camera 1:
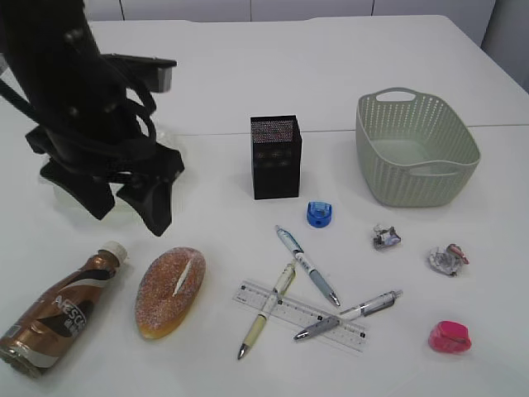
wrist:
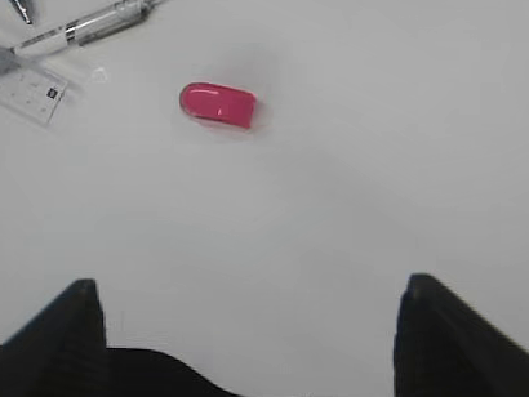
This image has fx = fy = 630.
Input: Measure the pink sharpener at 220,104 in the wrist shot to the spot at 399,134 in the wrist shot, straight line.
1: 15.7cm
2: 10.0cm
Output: 2
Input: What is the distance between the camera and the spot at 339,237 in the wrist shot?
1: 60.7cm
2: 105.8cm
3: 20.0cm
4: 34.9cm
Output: 4
